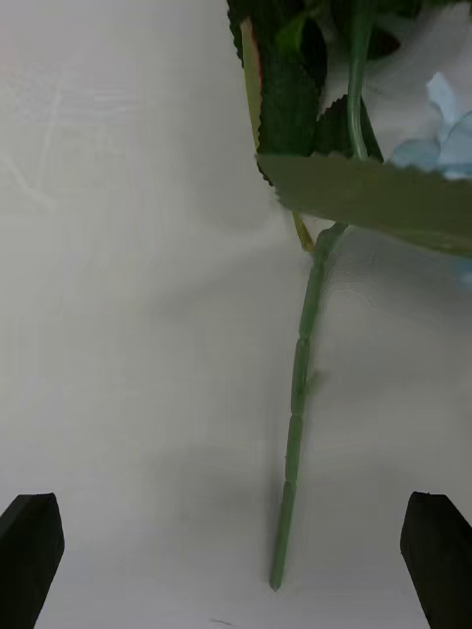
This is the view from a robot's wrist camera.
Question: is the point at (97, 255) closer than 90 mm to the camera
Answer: No

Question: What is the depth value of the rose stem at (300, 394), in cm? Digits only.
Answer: 17.3

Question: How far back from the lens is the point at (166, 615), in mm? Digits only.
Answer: 195

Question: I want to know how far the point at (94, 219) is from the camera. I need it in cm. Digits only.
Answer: 15.5

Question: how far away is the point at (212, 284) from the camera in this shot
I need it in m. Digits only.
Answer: 0.162

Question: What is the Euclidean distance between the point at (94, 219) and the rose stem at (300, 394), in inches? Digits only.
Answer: 4.5

